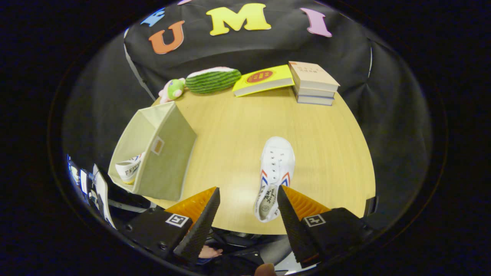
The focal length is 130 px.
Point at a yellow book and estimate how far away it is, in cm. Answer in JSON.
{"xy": [264, 80], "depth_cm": 47.5}
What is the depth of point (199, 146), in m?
0.415
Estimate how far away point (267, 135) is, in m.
0.410
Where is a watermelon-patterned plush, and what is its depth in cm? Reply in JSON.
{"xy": [212, 80], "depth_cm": 50.5}
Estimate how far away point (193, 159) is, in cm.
38.8
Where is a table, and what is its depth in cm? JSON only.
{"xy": [238, 127], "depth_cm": 44.5}
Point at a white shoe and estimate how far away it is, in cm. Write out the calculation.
Position in the image: (274, 176)
Opposite edges: (260, 178), (290, 182)
Span in pixels = sqrt((290 - 260)^2 + (182 - 178)^2) = 30 px
True span: about 6.7 cm
Depth = focal length * true span / span in pixels = 130 * 6.7 / 30 = 29.0 cm
